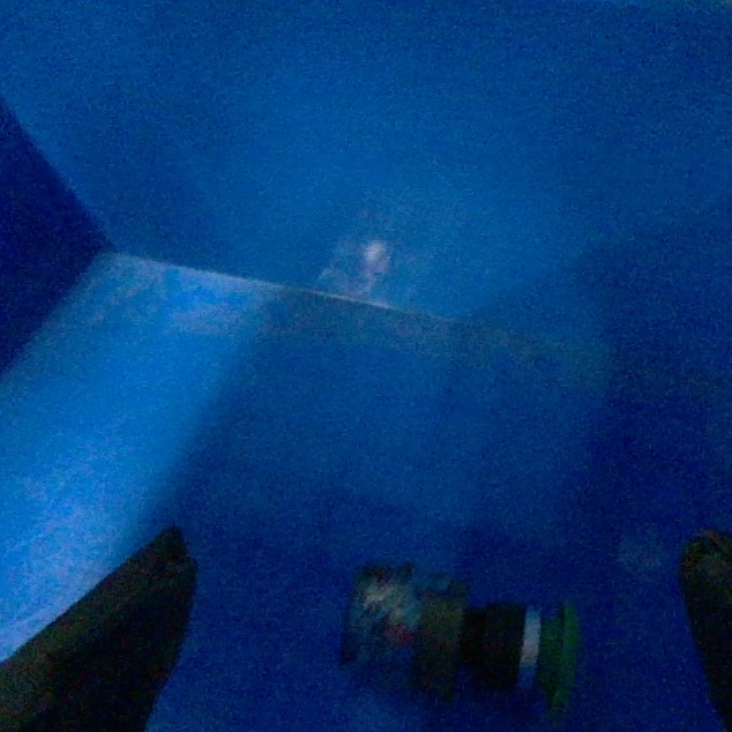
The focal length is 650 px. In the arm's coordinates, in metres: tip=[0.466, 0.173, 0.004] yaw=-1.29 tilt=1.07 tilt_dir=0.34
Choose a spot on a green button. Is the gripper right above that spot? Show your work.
Green button: at (469, 637)
Where the gripper would land: (447, 676)
Error right in the picture ≈ 0.009 m
Error up in the picture ≈ 0.013 m
Picture right, in the arm's axes = (cos(yaw), sin(yaw)) = (cos(-1.29), sin(-1.29)) = (0.277, -0.961)
Picture up, in the arm's axes = (-sin(yaw), cos(yaw)) = (0.961, 0.277)
Move = error right × picture right + error up × picture up = 0.009 × (0.277, -0.961) + 0.013 × (0.961, 0.277) = (0.015, -0.005) m
New position = tip + move = (0.466, 0.173) + (0.015, -0.005) = (0.481, 0.168) m
Distance to move = √(0.015² + (-0.005)²) = 0.016 m
Lined up (within 0.02 m)? 0.016 < 0.02, so yes
